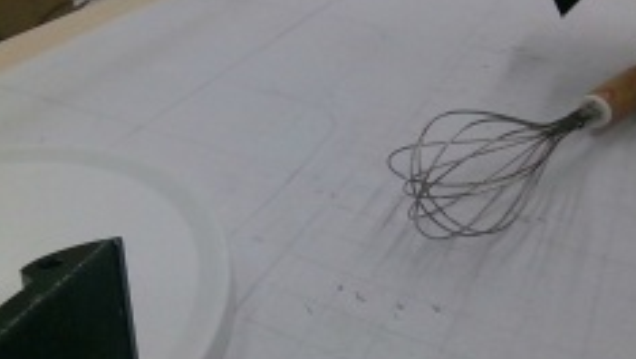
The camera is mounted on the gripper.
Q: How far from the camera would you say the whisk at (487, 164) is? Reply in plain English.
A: Roughly 0.307 meters from the viewpoint.
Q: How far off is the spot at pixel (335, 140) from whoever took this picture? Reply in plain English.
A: 0.330 meters, roughly.
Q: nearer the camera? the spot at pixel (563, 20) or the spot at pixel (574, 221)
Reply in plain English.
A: I'd say the spot at pixel (574, 221).
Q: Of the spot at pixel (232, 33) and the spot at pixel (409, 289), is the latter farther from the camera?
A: Nope
